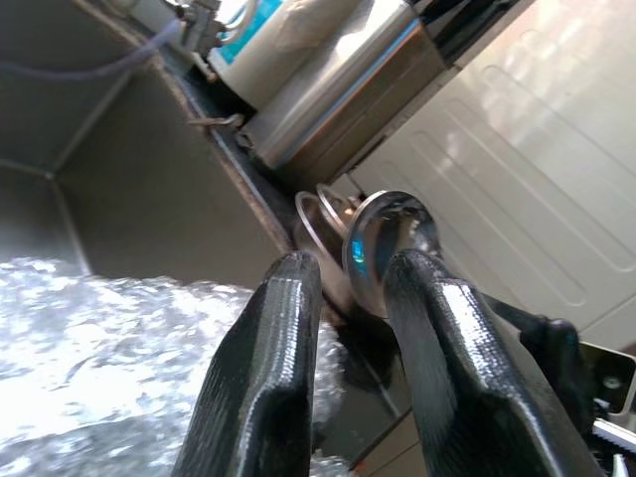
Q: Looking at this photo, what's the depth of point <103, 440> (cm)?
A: 9.5
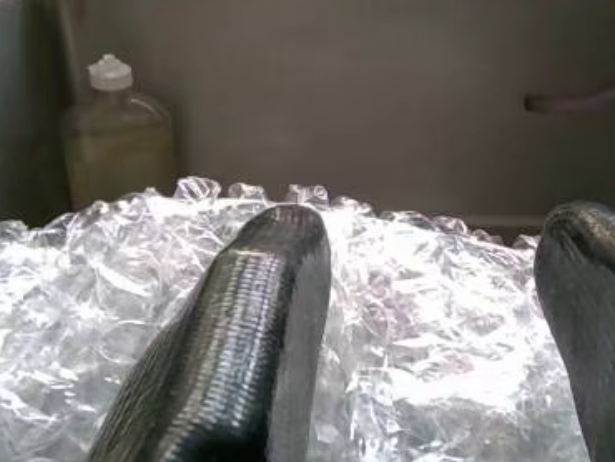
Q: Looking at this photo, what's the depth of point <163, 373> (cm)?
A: 6.5
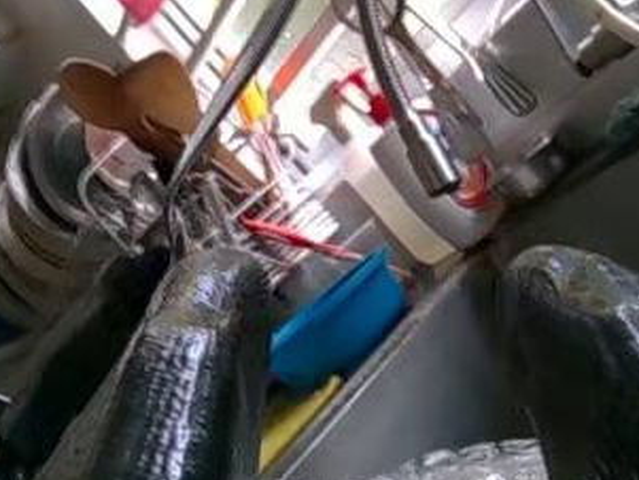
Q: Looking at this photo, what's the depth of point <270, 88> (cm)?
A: 95.5
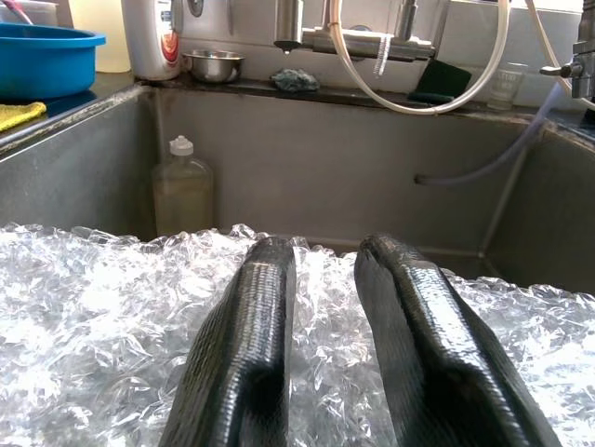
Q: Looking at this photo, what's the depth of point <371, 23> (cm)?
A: 51.0
